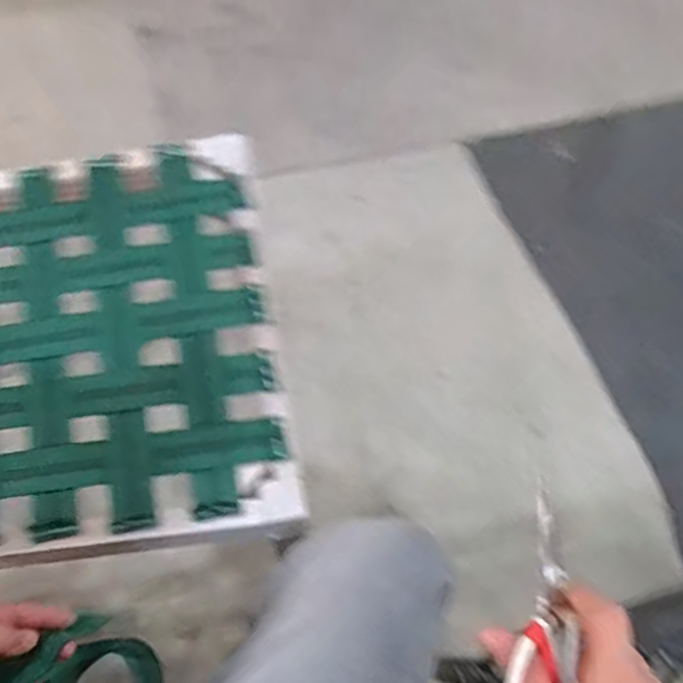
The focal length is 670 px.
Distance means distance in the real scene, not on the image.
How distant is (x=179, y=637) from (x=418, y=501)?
0.426 metres

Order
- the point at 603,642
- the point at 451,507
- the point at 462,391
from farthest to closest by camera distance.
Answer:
1. the point at 462,391
2. the point at 451,507
3. the point at 603,642

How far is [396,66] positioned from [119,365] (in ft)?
3.476

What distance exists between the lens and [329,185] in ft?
4.440

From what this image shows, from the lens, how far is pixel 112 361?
0.675 meters

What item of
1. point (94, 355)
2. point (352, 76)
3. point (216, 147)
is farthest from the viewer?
point (352, 76)

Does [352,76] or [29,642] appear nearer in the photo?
[29,642]

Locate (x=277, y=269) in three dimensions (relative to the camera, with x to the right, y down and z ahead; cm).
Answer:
(-11.9, -12.1, 125.2)

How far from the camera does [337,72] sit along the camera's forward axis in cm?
149.4

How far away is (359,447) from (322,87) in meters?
0.804

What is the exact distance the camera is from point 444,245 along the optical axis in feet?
4.250

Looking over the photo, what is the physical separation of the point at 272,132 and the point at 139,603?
3.243ft

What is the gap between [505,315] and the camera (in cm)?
120.7

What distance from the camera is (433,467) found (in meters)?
1.092

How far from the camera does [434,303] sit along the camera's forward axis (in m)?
1.241

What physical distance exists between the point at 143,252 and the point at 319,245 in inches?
23.07

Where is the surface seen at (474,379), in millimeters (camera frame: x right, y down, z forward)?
(228, 72, 1186)

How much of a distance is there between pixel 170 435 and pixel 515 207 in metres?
0.888

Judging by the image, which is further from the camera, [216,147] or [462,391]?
[462,391]

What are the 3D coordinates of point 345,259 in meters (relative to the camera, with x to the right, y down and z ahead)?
(0.004, -0.142, 1.291)

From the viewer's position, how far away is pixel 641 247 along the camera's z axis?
122.6 centimetres

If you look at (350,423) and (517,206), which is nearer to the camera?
(350,423)

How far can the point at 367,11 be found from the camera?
4.816 ft
